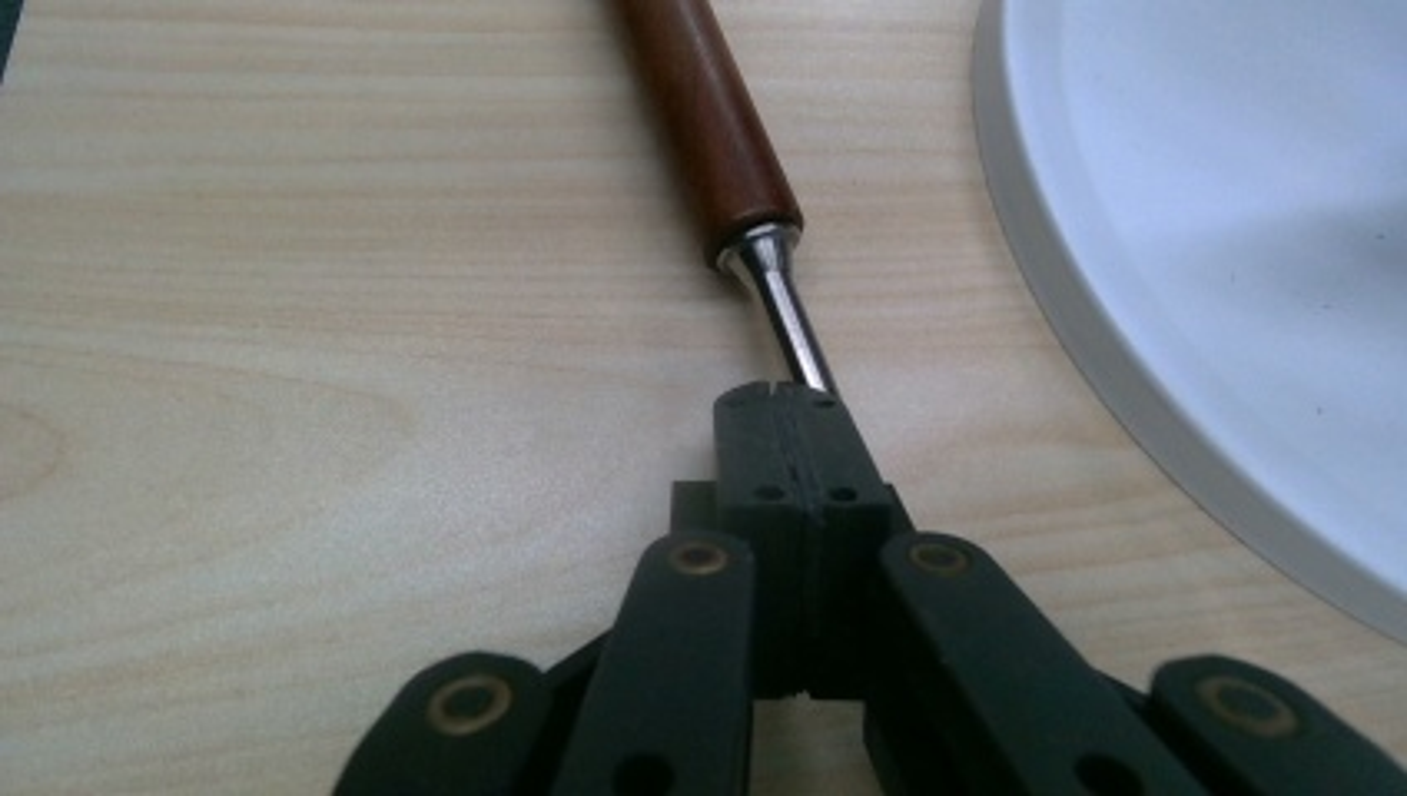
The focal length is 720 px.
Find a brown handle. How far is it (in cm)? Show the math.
Pixel: (731, 170)
Opposite edges: (666, 131), (750, 100)
Apparent size = √((750 - 666)² + (131 - 100)²) = 90 px
Actual size ≈ 1.5 cm
Depth = focal length · actual size / apparent size = 720 · 1.5 / 90 = 12.0 cm
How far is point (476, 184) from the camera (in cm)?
12.8
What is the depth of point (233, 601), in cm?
10.3
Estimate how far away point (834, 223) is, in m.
0.13
